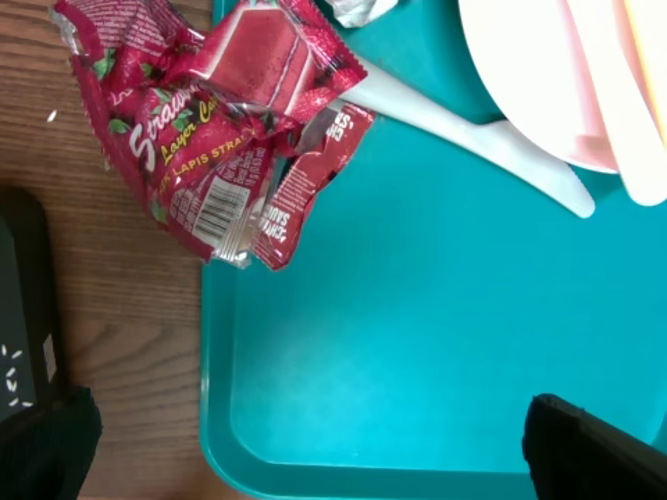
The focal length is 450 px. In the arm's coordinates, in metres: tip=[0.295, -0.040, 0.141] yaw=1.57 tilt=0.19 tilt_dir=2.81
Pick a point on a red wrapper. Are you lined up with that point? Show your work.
Red wrapper: pixel (275, 60)
Spot straight below the gripper: (294, 246)
Offset right in the image ≈ -0.008 m
Offset up in the image ≈ 0.082 m
Image right, in the arm's axes = (cos(yaw), sin(yaw)) = (cos(1.57), sin(1.57)) = (0.001, 1.000)
Image up, in the arm's axes = (-sin(yaw), cos(yaw)) = (-1.000, 0.001)
Move = offset right × image right + offset up × image up = -0.008 × (0.001, 1.000) + 0.082 × (-1.000, 0.001) = (-0.082, -0.008) m
New position = tip + move = (0.295, -0.040) + (-0.082, -0.008) = (0.213, -0.048) m
Distance to move = √((-0.082)² + (-0.008)²) = 0.082 m
Lined up (within 0.02 m)? 0.082 ≥ 0.02, so no
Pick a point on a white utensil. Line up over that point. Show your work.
White utensil: pixel (634, 136)
Spot straight below the gripper: (294, 246)
Offset right in the image ≈ 0.151 m
Offset up in the image ≈ 0.054 m
Image right, in the arm's axes = (cos(yaw), sin(yaw)) = (cos(1.57), sin(1.57)) = (0.001, 1.000)
Image up, in the arm's axes = (-sin(yaw), cos(yaw)) = (-1.000, 0.001)
Move = offset right × image right + offset up × image up = 0.151 × (0.001, 1.000) + 0.054 × (-1.000, 0.001) = (-0.054, 0.151) m
New position = tip + move = (0.295, -0.040) + (-0.054, 0.151) = (0.241, 0.111) m
Distance to move = √((-0.054)² + 0.151²) = 0.160 m
Lined up before the move (within 0.02 m)? 0.160 ≥ 0.02, so no
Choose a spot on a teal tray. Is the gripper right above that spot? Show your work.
Teal tray: pixel (460, 300)
Spot straight below the gripper: (294, 246)
Offset right in the image ≈ 0.093 m
Offset up in the image ≈ -0.036 m
Image right, in the arm's axes = (cos(yaw), sin(yaw)) = (cos(1.57), sin(1.57)) = (0.001, 1.000)
Image up, in the arm's axes = (-sin(yaw), cos(yaw)) = (-1.000, 0.001)
Move = offset right × image right + offset up × image up = 0.093 × (0.001, 1.000) + (-0.036) × (-1.000, 0.001) = (0.036, 0.093) m
New position = tip + move = (0.295, -0.040) + (0.036, 0.093) = (0.331, 0.053) m
Distance to move = √(0.036² + 0.093²) = 0.100 m
Lined up (within 0.02 m)? 0.100 ≥ 0.02, so no
